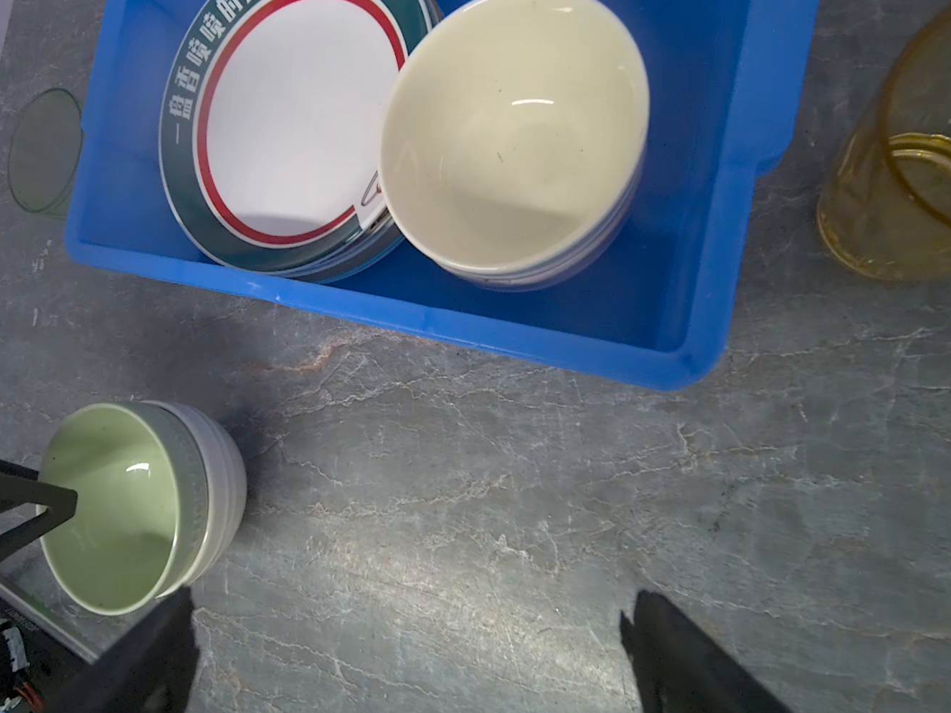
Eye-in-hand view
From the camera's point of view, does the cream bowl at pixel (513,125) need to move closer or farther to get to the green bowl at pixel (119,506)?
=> farther
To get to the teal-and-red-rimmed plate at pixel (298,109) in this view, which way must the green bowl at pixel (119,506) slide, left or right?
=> right
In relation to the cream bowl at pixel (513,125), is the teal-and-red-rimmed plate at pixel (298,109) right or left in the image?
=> left
